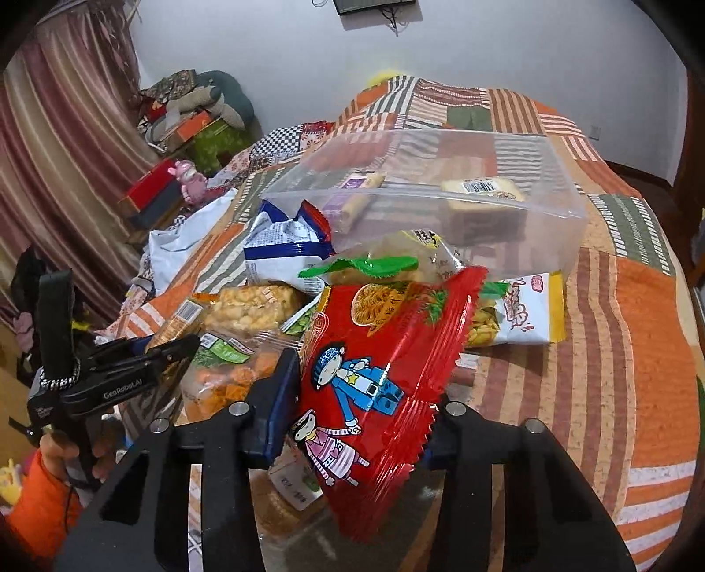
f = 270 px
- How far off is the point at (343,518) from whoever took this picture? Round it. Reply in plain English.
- The camera's distance to the point at (343,518) comes out to 6 cm.
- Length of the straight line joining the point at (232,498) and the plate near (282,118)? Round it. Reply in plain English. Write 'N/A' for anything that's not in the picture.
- N/A
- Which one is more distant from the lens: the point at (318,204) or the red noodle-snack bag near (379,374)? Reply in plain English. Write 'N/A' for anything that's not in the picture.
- Looking at the point at (318,204) and the red noodle-snack bag near (379,374), the one further back is the point at (318,204).
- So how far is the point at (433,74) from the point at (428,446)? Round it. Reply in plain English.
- distance from the point at (433,74) to the point at (428,446) is roughly 160 cm
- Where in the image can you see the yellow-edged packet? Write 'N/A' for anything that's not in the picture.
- (520,316)
